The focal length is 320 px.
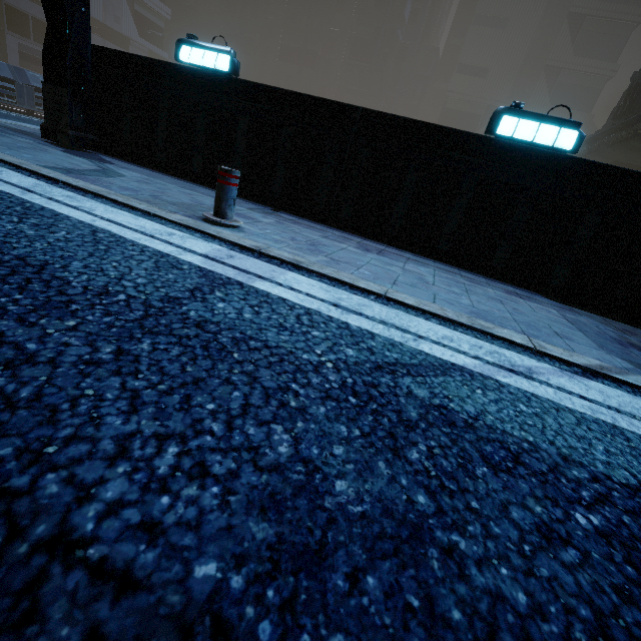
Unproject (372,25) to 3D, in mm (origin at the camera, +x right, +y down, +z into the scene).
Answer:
(7785, -44520, 48375)

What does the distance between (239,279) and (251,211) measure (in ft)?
11.0

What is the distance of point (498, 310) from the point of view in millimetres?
3420

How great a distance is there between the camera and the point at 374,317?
2.25m

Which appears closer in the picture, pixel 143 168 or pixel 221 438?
pixel 221 438

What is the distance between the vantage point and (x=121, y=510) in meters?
0.72

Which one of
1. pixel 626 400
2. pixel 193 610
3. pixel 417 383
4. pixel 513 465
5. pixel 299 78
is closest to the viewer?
pixel 193 610

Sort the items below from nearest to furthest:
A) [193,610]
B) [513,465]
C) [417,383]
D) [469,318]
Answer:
[193,610]
[513,465]
[417,383]
[469,318]

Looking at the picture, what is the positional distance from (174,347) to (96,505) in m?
0.69

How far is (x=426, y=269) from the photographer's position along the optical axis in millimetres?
4535

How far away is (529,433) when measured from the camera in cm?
144

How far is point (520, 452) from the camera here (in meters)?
1.30

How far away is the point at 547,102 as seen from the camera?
47188 millimetres

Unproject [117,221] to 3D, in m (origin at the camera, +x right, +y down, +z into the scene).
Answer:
(-1.73, -0.84, 2.73)

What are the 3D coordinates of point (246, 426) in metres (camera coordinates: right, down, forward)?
(-0.24, 0.34, 1.04)

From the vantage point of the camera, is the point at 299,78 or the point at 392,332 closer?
the point at 392,332

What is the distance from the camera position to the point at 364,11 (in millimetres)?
48031

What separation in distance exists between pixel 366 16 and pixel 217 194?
2493 inches

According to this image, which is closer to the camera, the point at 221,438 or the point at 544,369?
the point at 221,438

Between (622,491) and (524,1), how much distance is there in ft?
224

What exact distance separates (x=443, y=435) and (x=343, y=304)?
124cm

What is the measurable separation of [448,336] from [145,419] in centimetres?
198

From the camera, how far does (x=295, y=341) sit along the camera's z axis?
5.41ft
